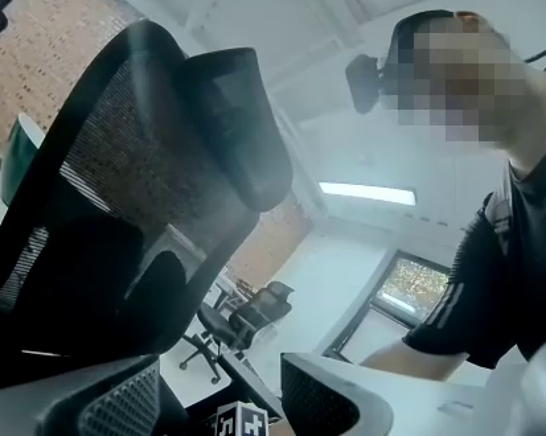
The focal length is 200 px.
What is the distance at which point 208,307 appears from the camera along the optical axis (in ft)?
5.900

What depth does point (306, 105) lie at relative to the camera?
243.7cm

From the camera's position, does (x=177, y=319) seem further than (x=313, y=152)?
No

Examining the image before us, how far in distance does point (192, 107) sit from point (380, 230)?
3271mm

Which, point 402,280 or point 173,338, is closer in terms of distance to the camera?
point 173,338

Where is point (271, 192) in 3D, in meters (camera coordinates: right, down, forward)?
(-0.002, -0.060, 0.477)

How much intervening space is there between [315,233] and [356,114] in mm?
2124

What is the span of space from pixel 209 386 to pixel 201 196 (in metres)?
1.836

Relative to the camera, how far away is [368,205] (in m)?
3.086

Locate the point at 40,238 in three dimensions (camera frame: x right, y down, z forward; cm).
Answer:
(-28.5, 0.7, 14.5)

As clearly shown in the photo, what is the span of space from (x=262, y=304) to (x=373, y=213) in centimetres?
221.2

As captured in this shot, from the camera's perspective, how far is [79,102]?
16.4 cm

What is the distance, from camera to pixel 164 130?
28.1cm

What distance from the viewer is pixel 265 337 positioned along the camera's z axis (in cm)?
254.1

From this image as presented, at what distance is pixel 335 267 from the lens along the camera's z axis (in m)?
2.951

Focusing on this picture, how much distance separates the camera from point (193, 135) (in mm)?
332

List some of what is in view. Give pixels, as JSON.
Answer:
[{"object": "mesh backrest", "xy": [143, 177]}]

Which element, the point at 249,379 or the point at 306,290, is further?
the point at 306,290
